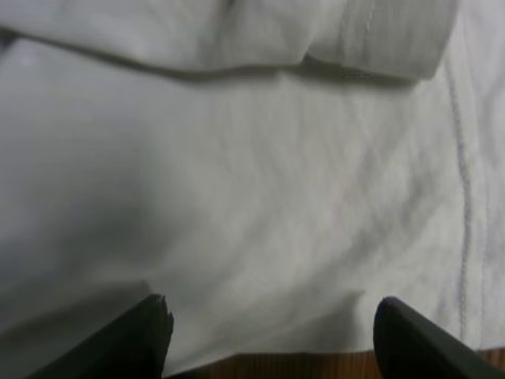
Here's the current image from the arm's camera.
The camera sees the white cloth near (279, 193) at a depth of 11 cm.
